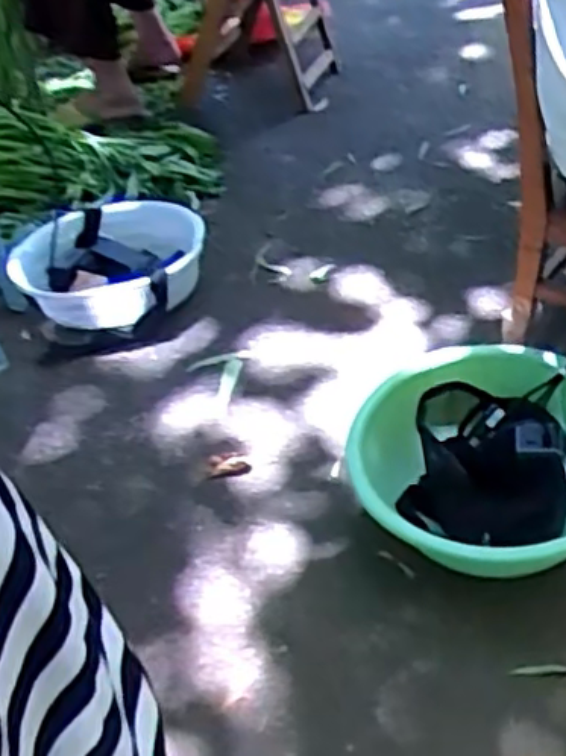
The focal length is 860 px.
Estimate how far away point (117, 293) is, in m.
1.454
